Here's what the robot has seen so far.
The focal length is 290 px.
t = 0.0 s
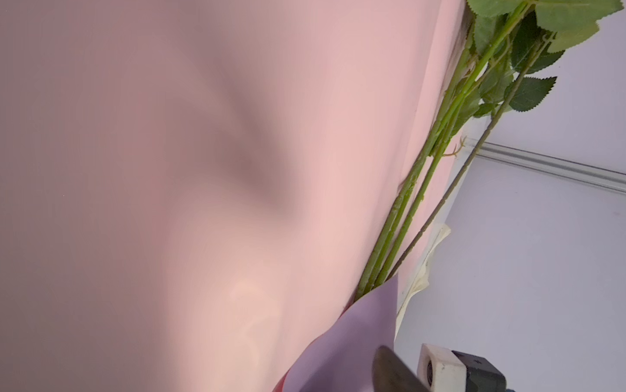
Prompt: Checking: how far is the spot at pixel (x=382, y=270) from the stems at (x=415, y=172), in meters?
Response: around 0.093 m

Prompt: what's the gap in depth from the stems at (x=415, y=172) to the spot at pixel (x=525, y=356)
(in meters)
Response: around 0.435 m

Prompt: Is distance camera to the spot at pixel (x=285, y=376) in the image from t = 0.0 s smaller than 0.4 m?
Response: yep

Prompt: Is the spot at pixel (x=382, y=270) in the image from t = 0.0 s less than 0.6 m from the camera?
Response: yep

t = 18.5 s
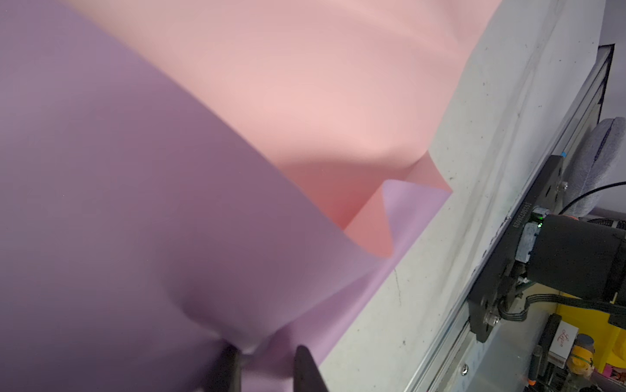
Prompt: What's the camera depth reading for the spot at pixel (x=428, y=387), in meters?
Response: around 0.243 m

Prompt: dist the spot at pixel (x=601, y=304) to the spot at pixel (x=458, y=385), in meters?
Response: around 0.128 m

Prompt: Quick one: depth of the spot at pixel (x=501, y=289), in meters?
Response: around 0.288 m

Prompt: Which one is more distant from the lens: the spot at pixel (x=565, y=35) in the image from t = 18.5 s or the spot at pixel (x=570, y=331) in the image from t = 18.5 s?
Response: the spot at pixel (x=570, y=331) in the image from t = 18.5 s

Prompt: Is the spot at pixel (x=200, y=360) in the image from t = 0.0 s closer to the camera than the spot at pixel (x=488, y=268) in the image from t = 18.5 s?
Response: yep

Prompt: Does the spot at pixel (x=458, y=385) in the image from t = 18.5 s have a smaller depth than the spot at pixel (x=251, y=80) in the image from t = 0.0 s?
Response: nope

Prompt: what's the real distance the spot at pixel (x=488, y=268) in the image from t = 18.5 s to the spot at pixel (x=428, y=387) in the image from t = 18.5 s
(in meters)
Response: around 0.106 m

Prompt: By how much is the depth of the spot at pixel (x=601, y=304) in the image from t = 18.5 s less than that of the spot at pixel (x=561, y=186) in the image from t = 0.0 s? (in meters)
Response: 0.518 m

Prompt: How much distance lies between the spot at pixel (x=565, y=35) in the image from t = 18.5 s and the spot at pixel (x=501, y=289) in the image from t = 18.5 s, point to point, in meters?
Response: around 0.208 m

